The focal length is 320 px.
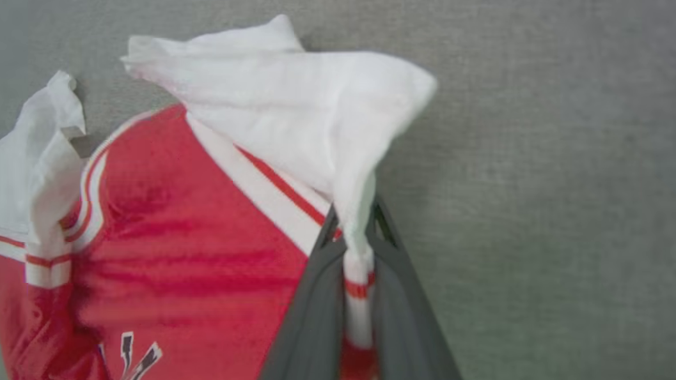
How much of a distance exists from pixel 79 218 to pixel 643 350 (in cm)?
25.6

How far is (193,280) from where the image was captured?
148 millimetres

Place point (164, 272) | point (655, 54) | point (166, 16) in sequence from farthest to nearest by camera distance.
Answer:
point (166, 16) > point (164, 272) > point (655, 54)

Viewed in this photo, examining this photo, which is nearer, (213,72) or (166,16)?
(213,72)

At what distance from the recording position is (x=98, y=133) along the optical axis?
7.94 inches

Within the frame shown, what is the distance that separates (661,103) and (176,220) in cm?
21.3

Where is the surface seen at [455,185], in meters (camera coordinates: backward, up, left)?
(-0.125, 0.002, -0.048)

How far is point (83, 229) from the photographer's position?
6.63 inches

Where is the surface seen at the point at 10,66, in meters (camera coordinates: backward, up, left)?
(-0.269, 0.108, 0.288)

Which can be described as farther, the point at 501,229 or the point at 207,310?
the point at 207,310

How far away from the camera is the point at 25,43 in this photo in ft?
0.89

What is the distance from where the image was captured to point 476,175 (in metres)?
0.12

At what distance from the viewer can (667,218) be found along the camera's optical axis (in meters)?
0.10

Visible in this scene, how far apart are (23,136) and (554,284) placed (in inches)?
12.06

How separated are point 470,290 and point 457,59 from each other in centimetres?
9.8

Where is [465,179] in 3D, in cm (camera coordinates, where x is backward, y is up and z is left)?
(-12.4, 0.4, -5.2)

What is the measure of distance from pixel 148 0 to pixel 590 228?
297mm

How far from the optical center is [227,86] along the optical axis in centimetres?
13.8

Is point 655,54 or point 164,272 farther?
point 164,272

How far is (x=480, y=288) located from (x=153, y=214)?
15.4 centimetres

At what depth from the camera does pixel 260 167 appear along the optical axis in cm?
13.7

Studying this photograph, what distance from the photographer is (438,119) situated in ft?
0.43

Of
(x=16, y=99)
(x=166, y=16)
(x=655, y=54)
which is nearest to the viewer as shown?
(x=655, y=54)
